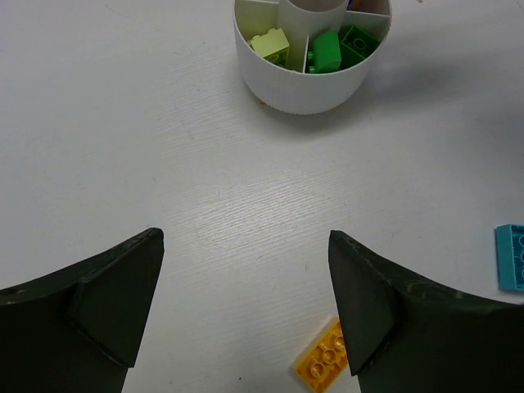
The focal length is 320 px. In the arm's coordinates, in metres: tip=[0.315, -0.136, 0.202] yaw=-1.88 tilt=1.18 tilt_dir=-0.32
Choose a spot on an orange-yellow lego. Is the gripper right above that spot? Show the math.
Orange-yellow lego: pixel (319, 366)
Going straight down, the gripper lands at: (248, 270)
Gap right in the image ~ 0.066 m
Gap up in the image ~ -0.088 m
Image right, in the arm's axes = (cos(yaw), sin(yaw)) = (cos(-1.88), sin(-1.88)) = (-0.304, -0.953)
Image up, in the arm's axes = (-sin(yaw), cos(yaw)) = (0.953, -0.304)
Move = gap right * image right + gap up * image up = 0.066 * (-0.304, -0.953) + (-0.088) * (0.953, -0.304) = (-0.104, -0.036) m
New position = tip + move = (0.315, -0.136) + (-0.104, -0.036) = (0.211, -0.172) m
Length of the move = sqrt((-0.104)**2 + (-0.036)**2) = 0.110 m
Lined up (within 0.02 m)? 0.110 >= 0.02, so no
